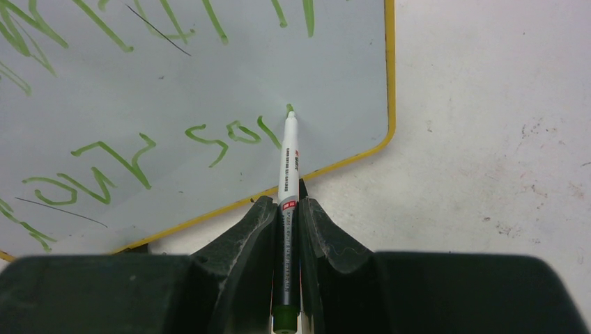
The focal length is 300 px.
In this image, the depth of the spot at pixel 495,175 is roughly 25 centimetres.
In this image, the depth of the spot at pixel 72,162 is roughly 18 centimetres.
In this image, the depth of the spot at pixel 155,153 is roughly 19 centimetres.
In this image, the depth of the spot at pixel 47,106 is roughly 15 centimetres.
